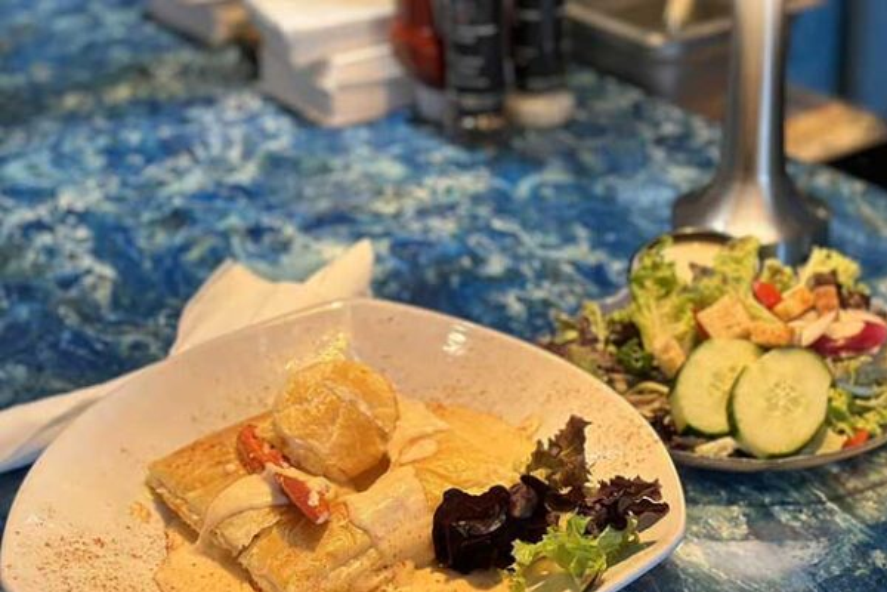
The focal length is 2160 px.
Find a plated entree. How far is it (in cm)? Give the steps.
Position in the image: (382, 511)
Edges: (173, 520), (665, 506)
Size in the image = sqrt((665 - 173)^2 + (520 - 506)^2) = 492 px
Real size: about 18.0 cm
Distance from the camera = focal length * real size / size in the image = 2160 * 18.0 / 492 = 79.0 cm
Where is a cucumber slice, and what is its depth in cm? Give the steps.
Position in the image: (779, 401)
Edges: (745, 450), (813, 352)
Size in the image = sqrt((813 - 745)^2 + (450 - 352)^2) = 119 px
Real size: about 4.7 cm
Distance from the camera = focal length * real size / size in the image = 2160 * 4.7 / 119 = 85.3 cm
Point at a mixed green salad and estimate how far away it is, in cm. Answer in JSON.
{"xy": [757, 351], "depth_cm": 86.6}
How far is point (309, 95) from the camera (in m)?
1.286
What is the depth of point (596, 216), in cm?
113.6
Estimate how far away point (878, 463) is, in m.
0.879
